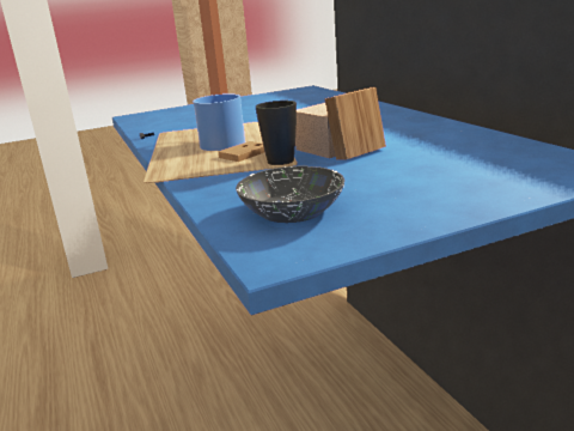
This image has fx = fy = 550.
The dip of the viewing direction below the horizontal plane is 22°.
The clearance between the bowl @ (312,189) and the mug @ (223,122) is 10.7in.
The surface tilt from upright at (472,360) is 0°.
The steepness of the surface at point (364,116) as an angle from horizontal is 77°.
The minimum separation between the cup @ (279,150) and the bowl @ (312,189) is 4.8in.
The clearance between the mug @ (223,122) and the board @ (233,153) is 0.8in.
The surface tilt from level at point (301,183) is 50°.
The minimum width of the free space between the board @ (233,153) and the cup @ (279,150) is 1.5in.
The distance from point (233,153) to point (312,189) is 9.5in.
